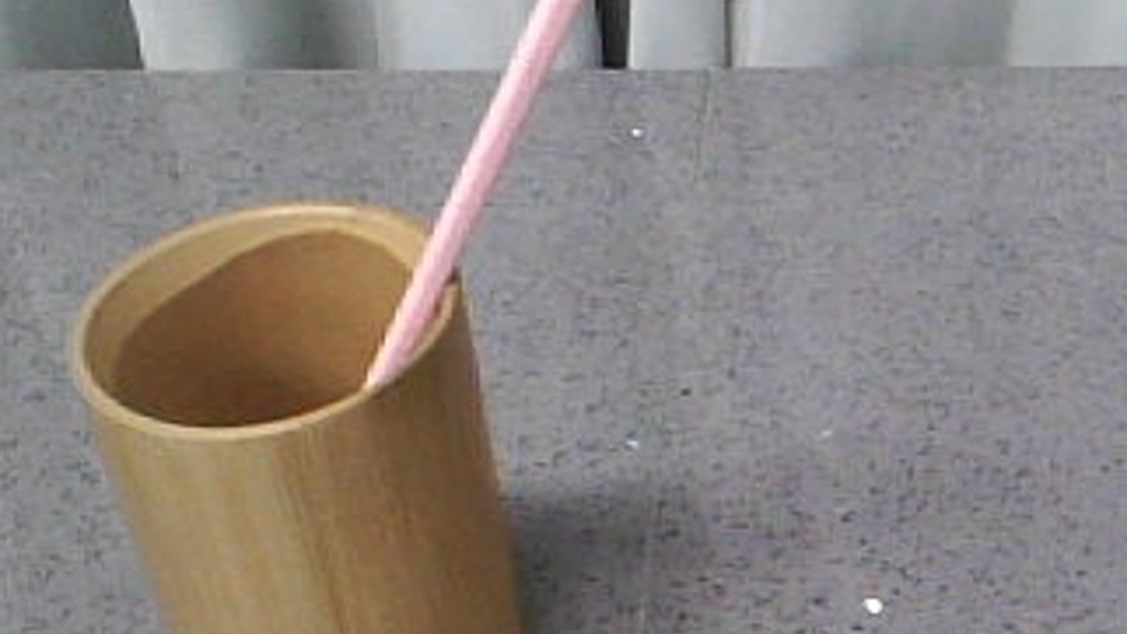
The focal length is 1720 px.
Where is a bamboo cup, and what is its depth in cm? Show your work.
Location: (316, 516)
Edges: (150, 579), (493, 455)
Size in pixels = √((493 − 150)² + (579 − 455)²) = 365 px
True size ≈ 7.5 cm
Depth = focal length × true size / size in pixels = 1720 × 7.5 / 365 = 35.3 cm
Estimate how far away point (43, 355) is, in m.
0.562
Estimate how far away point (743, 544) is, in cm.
49.1
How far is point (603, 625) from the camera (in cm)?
46.6
